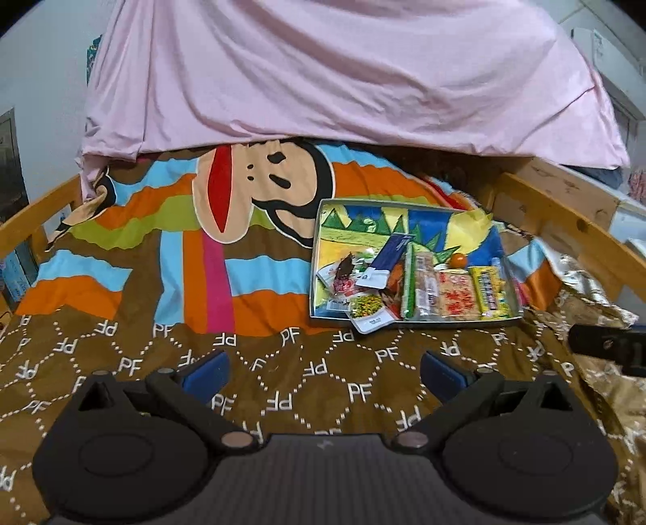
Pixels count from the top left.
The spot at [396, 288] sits 45.9 cm from the camera.
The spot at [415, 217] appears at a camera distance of 57.9 cm.
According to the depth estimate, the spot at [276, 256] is 50.2 cm from the camera.
